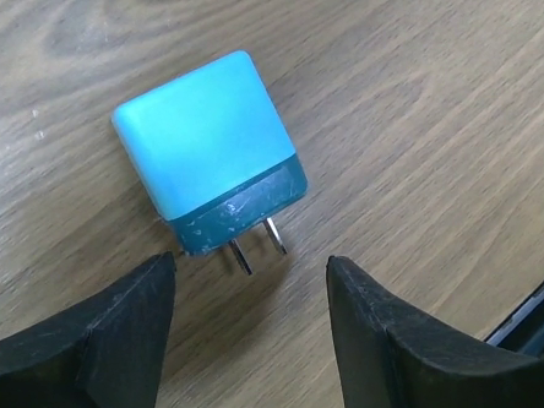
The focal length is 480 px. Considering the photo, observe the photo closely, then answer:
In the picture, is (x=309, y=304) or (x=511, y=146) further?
(x=511, y=146)

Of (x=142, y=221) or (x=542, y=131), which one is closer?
(x=142, y=221)

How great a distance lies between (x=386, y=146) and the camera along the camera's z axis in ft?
0.579

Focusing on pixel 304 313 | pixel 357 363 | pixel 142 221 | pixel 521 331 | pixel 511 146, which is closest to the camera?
pixel 357 363

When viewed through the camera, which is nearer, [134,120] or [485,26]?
[134,120]

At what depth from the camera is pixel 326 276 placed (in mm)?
170

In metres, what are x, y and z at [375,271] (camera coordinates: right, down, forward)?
(0.039, 0.026, 0.182)

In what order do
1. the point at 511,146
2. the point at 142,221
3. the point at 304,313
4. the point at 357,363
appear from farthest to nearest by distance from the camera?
1. the point at 511,146
2. the point at 304,313
3. the point at 142,221
4. the point at 357,363

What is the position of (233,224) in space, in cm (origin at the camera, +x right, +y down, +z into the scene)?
(-1.0, 0.6, 13.0)

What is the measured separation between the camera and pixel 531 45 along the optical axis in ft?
0.644

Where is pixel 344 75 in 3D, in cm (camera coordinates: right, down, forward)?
(2.5, -4.4, 16.7)

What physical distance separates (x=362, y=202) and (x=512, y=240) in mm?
80

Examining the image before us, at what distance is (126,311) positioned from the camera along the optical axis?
0.103 m

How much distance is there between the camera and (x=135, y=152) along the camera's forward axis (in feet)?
0.406

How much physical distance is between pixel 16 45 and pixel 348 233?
120mm

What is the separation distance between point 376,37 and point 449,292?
10.5 centimetres

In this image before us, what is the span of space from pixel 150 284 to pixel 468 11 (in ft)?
0.504

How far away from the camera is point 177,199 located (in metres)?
0.125

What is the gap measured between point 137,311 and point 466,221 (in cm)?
14.0

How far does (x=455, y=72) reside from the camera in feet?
0.603

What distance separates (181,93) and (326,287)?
0.282 ft

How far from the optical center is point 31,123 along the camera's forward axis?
0.133 m

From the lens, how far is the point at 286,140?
0.134 metres
